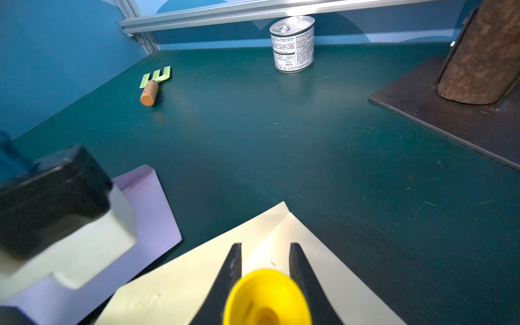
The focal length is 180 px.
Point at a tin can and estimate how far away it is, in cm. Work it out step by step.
Location: (291, 31)
Edge pixels: (290, 17), (299, 71)
Span in pixels = sqrt((299 - 290)^2 + (71 - 17)^2) = 55 px
Physical span: about 10.3 cm
Depth = focal length * physical span / span in pixels = 180 * 10.3 / 55 = 33.7 cm
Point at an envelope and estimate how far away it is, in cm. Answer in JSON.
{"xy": [163, 298], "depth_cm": 14.5}
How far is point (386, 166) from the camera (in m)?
0.186
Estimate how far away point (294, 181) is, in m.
0.194
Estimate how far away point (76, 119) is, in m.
0.404
